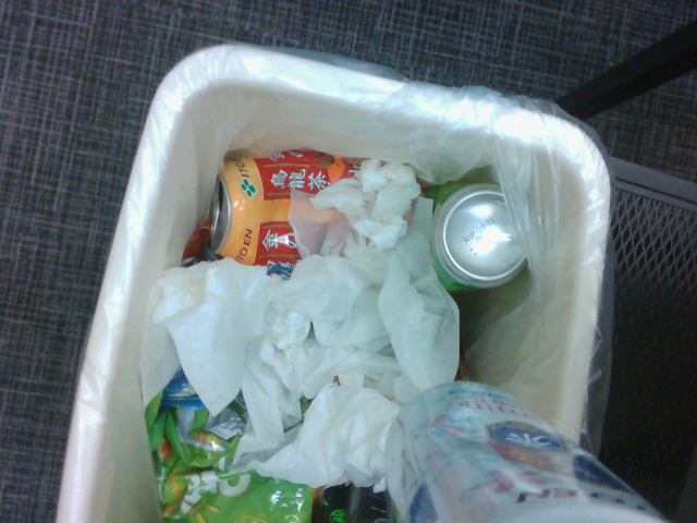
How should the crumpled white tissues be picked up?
Pinch them gently to avoid tearing.
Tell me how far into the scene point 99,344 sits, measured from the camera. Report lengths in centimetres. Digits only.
29.9
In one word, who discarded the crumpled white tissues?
Unknown; the photo cannot show this.
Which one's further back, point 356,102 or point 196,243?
point 196,243
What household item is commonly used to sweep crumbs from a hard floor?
A broom.
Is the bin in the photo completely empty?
No, it contains discarded items.
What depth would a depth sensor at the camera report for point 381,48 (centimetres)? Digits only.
66.8
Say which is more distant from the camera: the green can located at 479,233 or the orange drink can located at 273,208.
orange drink can
